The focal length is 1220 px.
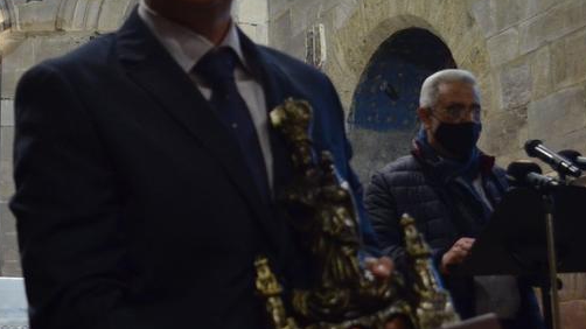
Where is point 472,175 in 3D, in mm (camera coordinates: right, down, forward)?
(501, 31, 3475)

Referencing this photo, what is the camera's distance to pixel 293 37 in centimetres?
1050

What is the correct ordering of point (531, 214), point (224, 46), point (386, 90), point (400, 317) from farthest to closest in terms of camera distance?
point (386, 90) > point (531, 214) > point (224, 46) > point (400, 317)

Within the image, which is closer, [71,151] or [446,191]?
[71,151]

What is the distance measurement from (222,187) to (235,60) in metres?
0.21

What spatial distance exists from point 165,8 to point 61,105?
184 mm

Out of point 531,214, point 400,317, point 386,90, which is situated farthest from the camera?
point 386,90

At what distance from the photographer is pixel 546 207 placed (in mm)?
3122

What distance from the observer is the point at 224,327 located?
1.20 m

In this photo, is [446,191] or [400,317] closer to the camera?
[400,317]

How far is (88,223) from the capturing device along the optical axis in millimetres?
1210

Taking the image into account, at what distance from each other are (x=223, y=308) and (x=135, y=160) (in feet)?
0.58

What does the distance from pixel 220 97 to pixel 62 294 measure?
30 cm

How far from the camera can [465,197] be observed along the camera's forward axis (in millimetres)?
3418

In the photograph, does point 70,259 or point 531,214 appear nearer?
point 70,259

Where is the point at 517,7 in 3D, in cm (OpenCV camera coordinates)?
(139, -98, 774)

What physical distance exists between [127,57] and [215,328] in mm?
322

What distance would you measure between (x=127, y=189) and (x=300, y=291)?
0.21 m

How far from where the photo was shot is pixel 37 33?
1238 cm

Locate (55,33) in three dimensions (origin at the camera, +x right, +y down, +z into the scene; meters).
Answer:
(-2.43, -1.35, 12.36)

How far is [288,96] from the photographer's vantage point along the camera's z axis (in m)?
1.40

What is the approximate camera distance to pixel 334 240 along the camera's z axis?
121 centimetres

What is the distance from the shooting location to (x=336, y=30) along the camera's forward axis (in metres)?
9.74
